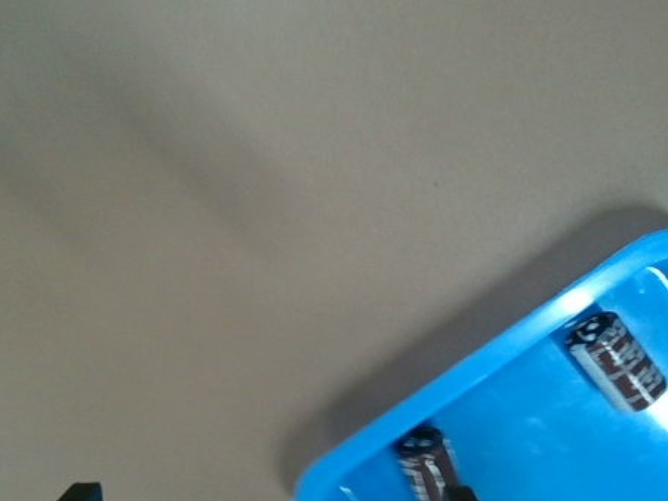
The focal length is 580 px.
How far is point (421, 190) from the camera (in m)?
0.30
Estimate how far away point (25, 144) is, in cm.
31.2
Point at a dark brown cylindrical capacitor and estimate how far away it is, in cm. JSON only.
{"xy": [602, 344], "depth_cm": 28.4}
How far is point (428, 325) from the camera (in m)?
0.32
